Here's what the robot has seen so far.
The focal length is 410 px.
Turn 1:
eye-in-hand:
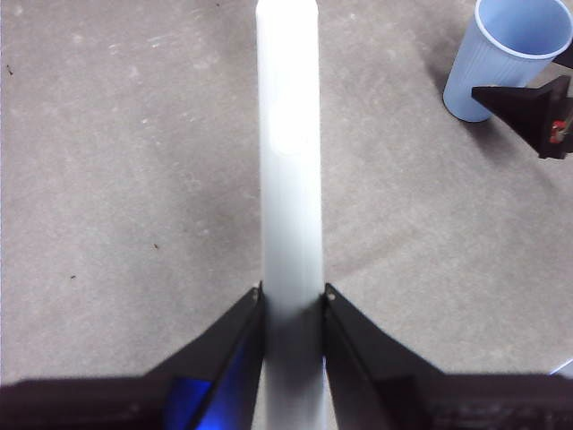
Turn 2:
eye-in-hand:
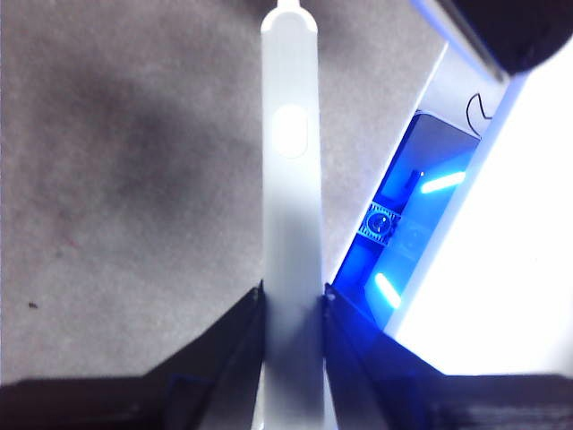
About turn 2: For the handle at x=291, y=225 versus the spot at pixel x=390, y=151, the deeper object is the spot at pixel x=390, y=151.
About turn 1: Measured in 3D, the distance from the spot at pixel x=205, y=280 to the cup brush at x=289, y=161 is 26.2 centimeters.
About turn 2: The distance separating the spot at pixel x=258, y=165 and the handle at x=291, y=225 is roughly 13.1 centimeters.
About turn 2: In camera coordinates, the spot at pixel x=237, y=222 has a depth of 24.2 centimeters.
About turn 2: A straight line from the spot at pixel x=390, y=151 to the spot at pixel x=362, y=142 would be 1.8 centimeters long.
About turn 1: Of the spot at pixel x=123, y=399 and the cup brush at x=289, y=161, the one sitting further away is the cup brush at x=289, y=161.
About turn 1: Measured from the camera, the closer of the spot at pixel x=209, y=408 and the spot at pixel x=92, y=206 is the spot at pixel x=209, y=408.
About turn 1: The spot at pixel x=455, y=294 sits 35.8 centimeters from the camera.
